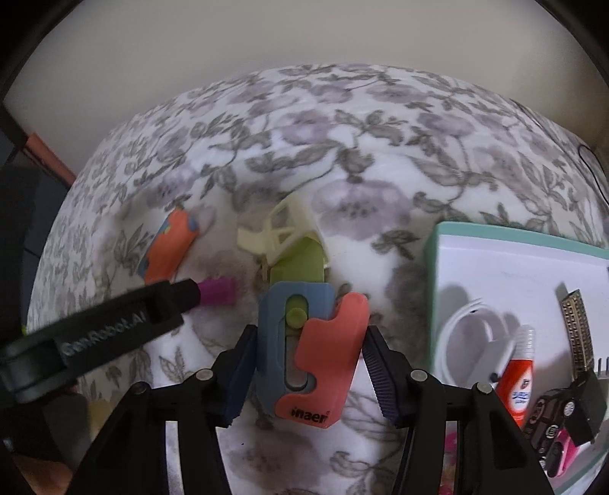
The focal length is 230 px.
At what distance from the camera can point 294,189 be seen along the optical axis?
187 mm

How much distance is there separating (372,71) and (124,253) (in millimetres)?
413

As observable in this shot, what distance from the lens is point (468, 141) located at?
0.572 ft

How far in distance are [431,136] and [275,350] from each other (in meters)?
0.233

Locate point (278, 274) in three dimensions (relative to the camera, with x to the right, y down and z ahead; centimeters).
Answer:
(-1.6, 0.3, 12.2)

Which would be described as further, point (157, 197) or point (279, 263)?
point (157, 197)

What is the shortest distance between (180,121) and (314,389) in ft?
1.386

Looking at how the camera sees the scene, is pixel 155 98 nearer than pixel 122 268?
No

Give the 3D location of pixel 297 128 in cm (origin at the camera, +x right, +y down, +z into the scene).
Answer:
(-1.2, -14.3, 20.9)

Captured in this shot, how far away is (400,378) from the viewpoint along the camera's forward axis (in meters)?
0.071

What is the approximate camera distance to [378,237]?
0.525 ft

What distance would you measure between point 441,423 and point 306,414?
0.063 m

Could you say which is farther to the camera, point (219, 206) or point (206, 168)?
point (206, 168)

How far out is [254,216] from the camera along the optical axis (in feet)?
0.611

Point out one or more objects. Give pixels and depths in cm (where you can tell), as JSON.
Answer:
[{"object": "white cable", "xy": [467, 335]}, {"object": "teal-rimmed white tray", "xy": [434, 285], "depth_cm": 11.6}, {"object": "purple bar", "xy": [219, 289], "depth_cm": 15.9}]

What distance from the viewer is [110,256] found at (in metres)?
0.215

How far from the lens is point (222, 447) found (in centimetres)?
12.7

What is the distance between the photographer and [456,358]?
0.393 feet
